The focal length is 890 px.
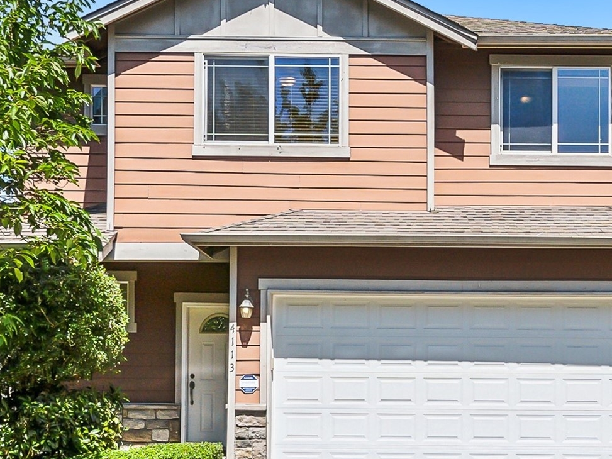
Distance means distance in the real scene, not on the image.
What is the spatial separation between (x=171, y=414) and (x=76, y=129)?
4.99 m

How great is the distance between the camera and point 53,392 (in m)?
8.29

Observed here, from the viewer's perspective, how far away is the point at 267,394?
981 centimetres

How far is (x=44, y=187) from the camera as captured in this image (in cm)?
1153

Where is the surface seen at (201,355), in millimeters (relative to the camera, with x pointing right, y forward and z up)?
(-1384, 11824, -1677)

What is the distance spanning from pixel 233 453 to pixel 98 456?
1972 millimetres

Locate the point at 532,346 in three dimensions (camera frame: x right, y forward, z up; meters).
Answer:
(2.54, 9.81, -1.31)

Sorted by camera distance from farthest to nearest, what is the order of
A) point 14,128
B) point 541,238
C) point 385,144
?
point 385,144 → point 541,238 → point 14,128

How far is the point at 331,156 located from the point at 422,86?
1461 mm

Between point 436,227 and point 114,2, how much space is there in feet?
15.8

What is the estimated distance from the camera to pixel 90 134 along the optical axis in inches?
316

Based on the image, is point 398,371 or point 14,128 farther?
point 398,371

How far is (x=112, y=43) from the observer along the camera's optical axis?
37.4ft

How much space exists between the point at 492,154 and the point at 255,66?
3250 millimetres

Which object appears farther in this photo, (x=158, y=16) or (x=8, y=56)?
(x=158, y=16)

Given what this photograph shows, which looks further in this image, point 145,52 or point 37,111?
point 145,52

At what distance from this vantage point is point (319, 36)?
11.3 m

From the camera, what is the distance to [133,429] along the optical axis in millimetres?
11572

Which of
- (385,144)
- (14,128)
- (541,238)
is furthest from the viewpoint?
(385,144)

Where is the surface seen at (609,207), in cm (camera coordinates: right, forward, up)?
(390, 1119, 29)

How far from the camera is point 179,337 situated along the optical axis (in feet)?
38.3

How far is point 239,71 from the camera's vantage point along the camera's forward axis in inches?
444

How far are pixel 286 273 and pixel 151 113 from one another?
289cm
